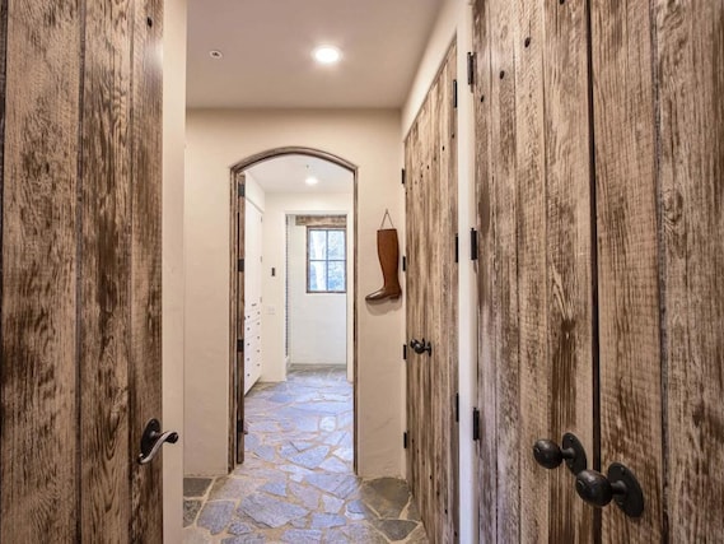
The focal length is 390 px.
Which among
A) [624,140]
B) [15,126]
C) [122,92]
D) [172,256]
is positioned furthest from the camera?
[172,256]

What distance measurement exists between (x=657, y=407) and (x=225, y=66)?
2497 millimetres

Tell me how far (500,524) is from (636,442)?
0.66 metres

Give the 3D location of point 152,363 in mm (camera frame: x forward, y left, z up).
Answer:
(955, 530, -231)

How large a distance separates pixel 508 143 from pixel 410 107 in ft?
5.43

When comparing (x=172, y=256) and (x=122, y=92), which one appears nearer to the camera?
(x=122, y=92)

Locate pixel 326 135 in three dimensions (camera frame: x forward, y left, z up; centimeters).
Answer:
(284, 27, 100)

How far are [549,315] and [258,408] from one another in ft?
12.9

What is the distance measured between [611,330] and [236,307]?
2589 mm

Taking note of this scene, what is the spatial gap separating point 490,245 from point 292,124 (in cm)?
214

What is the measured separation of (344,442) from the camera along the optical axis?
3299 mm

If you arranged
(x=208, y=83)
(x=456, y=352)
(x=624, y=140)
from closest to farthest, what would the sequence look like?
(x=624, y=140) < (x=456, y=352) < (x=208, y=83)

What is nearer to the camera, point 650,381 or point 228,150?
point 650,381

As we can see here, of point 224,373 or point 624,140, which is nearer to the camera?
point 624,140

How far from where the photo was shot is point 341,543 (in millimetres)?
2038

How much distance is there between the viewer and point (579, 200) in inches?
29.4

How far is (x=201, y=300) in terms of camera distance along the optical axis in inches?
110

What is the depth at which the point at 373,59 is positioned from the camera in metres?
2.19

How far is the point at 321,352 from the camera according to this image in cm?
630

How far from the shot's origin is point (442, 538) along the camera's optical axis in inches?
70.1

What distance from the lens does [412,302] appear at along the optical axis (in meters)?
2.47

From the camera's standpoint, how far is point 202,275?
280cm

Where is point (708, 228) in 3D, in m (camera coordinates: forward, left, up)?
(0.50, -0.43, 0.05)
